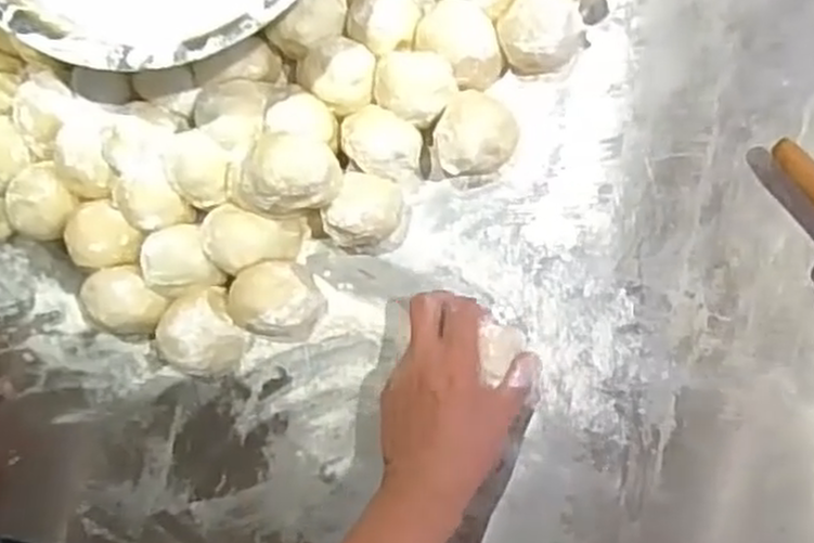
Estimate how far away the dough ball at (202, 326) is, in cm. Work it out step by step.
Edge pixels: (154, 337), (249, 337)
Physical size ≈ 6.8 cm
Size in pixels = 249 - 154 = 95 px
Focal length ≈ 850 px
Depth = focal length * physical size / size in pixels = 850 * 6.8 / 95 = 60.8 cm
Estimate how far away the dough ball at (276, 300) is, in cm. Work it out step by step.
Edge pixels: (226, 304), (326, 304)
Physical size ≈ 7.1 cm
Size in pixels = 326 - 226 = 100 px
Depth = focal length * physical size / size in pixels = 850 * 7.1 / 100 = 60.4 cm
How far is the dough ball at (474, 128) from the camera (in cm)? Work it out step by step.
Edge pixels: (474, 90), (474, 179)
Physical size ≈ 6.1 cm
Size in pixels = 179 - 90 = 89 px
Depth = focal length * physical size / size in pixels = 850 * 6.1 / 89 = 58.3 cm
